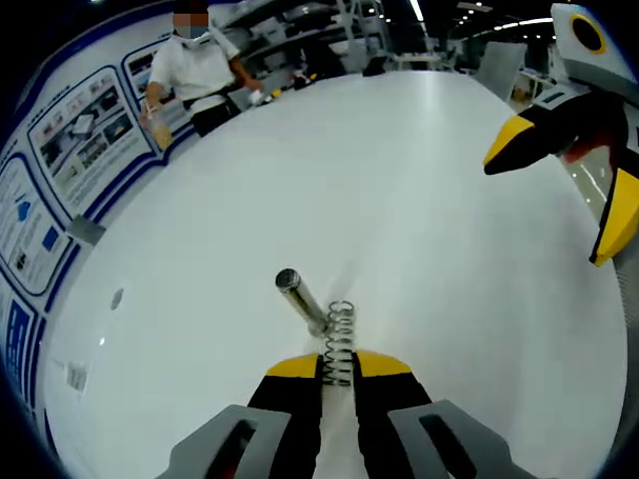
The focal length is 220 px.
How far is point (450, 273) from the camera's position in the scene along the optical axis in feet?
0.442

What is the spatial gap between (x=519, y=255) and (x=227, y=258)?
263 millimetres

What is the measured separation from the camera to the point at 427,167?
8.87 inches

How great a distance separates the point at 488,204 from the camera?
0.164 meters

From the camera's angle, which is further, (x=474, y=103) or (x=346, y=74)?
(x=346, y=74)

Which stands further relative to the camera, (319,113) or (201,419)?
(319,113)

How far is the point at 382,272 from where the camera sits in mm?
153

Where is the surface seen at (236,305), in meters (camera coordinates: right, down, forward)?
(-0.068, 0.053, 0.167)

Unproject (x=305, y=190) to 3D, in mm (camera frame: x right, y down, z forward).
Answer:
(-16, -57, 254)

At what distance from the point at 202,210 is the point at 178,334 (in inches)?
7.90

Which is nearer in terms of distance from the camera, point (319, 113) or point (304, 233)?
point (304, 233)

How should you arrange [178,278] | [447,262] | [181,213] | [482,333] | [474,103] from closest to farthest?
[482,333]
[447,262]
[178,278]
[181,213]
[474,103]

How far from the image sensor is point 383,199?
206 millimetres

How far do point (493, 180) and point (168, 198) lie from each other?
58.1cm

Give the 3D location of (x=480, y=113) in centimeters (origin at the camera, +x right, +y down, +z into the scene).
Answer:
(34.2, -28.1, 33.1)

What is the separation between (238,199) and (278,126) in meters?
0.323

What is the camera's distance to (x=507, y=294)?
10.8cm

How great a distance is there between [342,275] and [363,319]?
0.039 meters

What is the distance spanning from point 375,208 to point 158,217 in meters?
0.414

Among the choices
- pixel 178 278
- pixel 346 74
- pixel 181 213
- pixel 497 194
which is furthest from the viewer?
pixel 346 74

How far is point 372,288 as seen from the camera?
14.6 cm

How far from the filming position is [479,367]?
0.087 metres

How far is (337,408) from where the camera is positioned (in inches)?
3.85
